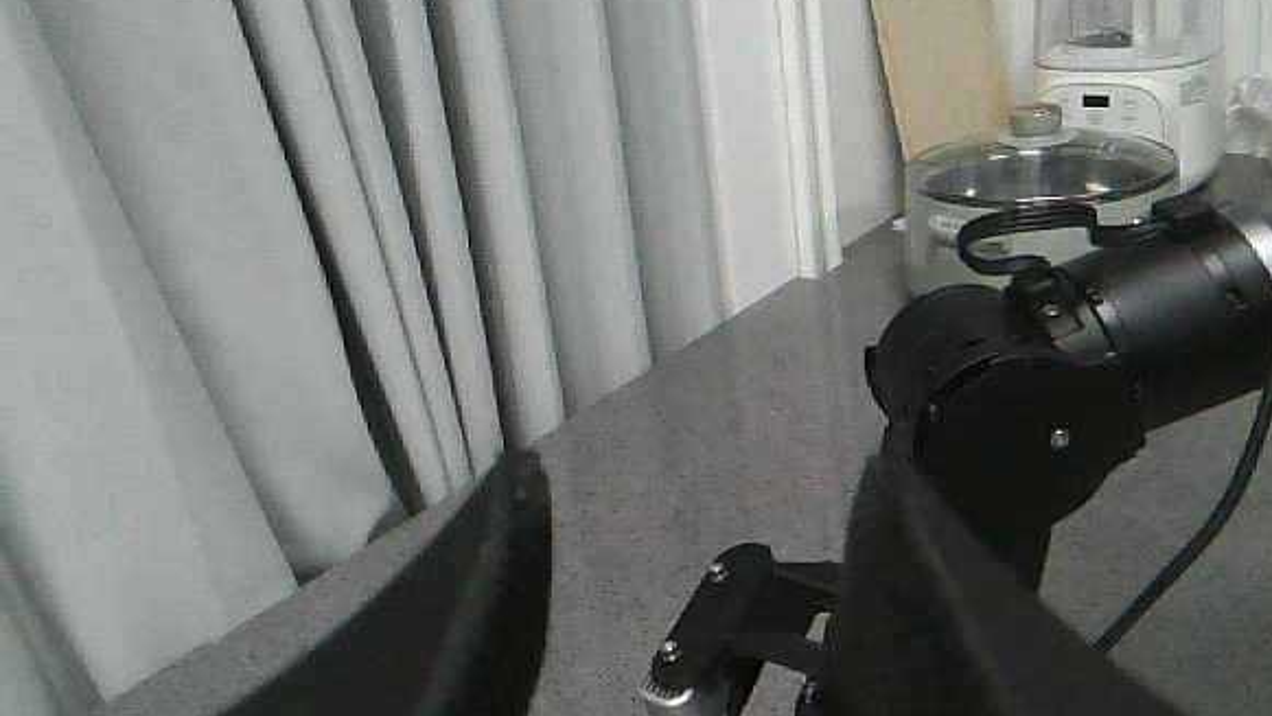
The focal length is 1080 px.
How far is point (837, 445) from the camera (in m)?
0.826
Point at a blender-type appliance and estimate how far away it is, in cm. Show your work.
Position in the image: (1130, 62)
Opposite edges: (1036, 31), (1220, 31)
Apparent size = 1220 − 1036 = 184 px
Physical size ≈ 21.1 cm
Depth = focal length × physical size / apparent size = 1080 × 21.1 / 184 = 123.8 cm
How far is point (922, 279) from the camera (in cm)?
100.4
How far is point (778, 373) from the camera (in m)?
0.956
